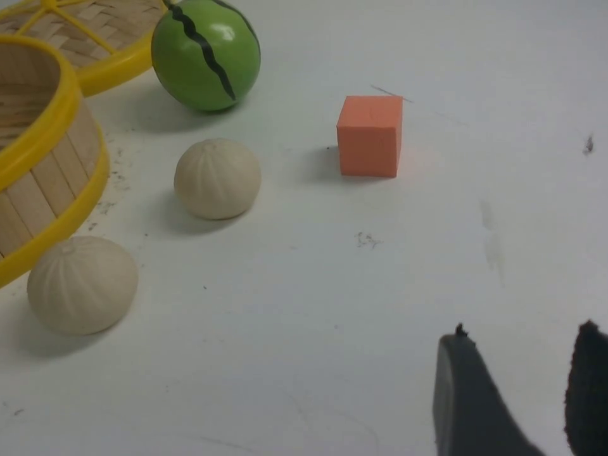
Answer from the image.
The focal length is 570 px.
range to pixel (413, 73)	42.2 centimeters
true distance pixel (413, 73) to pixel (152, 179)	20.1 centimeters
pixel (152, 179) z distance from camera	37.0 centimeters
lens-to-pixel (192, 56) distance	35.9 centimeters
pixel (99, 121)–pixel (192, 56) distance	11.2 centimeters
pixel (12, 192) ↔ pixel (280, 112) distance	18.4 centimeters
sensor-to-pixel (12, 192) distance	30.0 centimeters
deeper object, pixel (223, 31) vs pixel (99, 121)	pixel (99, 121)
